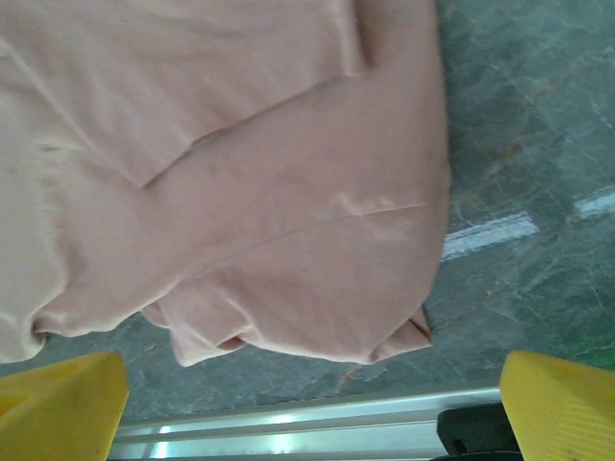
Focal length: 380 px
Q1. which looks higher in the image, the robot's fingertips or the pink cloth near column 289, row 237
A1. the pink cloth near column 289, row 237

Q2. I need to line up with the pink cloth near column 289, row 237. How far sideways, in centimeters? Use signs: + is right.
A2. -1.1

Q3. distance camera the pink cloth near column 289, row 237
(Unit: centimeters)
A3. 18.7

